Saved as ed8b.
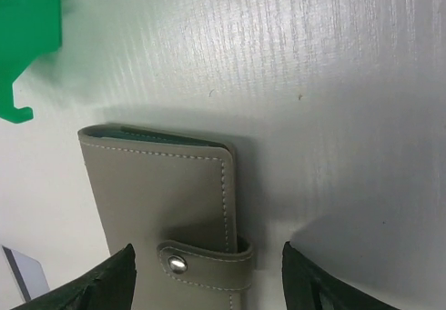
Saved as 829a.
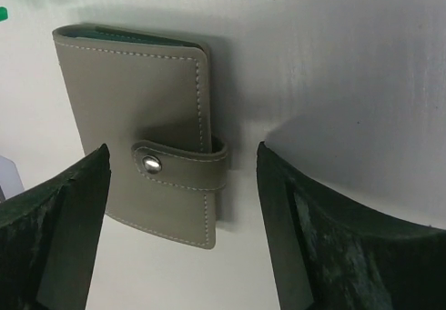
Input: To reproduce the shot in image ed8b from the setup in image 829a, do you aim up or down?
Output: Up
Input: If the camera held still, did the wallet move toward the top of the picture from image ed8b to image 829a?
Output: Yes
